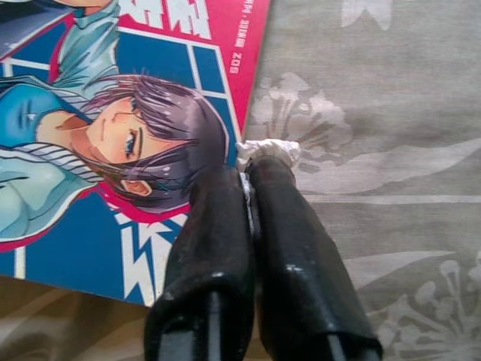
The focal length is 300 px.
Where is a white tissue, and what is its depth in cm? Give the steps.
Position in the image: (286, 150)
Edges: (237, 156), (300, 151)
Size in pixels = sqrt((300 - 237)**2 + (156 - 151)**2) = 63 px
Real size ~ 2.5 cm
Depth = focal length * real size / size in pixels = 300 * 2.5 / 63 = 11.9 cm
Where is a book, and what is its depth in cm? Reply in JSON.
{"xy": [125, 93], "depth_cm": 11.5}
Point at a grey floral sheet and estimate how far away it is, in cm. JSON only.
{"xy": [370, 82], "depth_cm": 13.2}
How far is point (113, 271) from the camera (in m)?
0.101
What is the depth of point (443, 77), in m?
0.133
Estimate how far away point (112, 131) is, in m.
0.112
